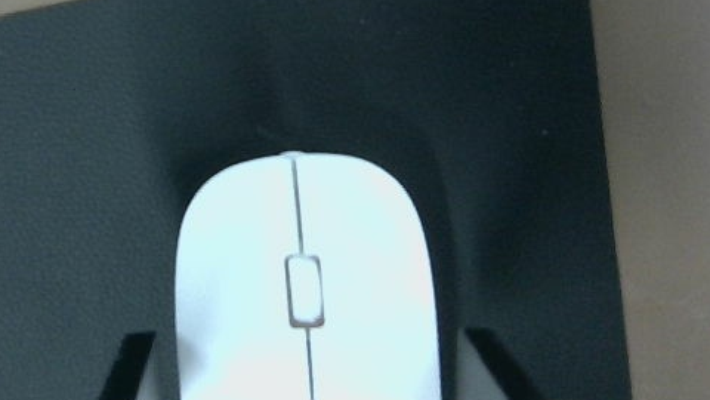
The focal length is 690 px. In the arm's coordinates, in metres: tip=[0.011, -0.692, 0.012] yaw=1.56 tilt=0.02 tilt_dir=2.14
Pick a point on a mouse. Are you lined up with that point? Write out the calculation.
Mouse: pixel (305, 337)
Where the gripper would land: (306, 362)
Error right in the image ≈ 0.000 m
Error up in the image ≈ 0.009 m
Image right, in the arm's axes = (cos(yaw), sin(yaw)) = (cos(1.56), sin(1.56)) = (0.011, 1.000)
Image up, in the arm's axes = (-sin(yaw), cos(yaw)) = (-1.000, 0.011)
Move = error right · image right + error up · image up = 0.000 · (0.011, 1.000) + 0.009 · (-1.000, 0.011) = (-0.009, 0.000) m
Goal = tip + move = (0.011, -0.692) + (-0.009, 0.000) = (0.002, -0.692) m
Length of the move = √((-0.009)² + 0.000²) = 0.009 m
Lined up (within 0.02 m)? 0.009 < 0.02, so yes
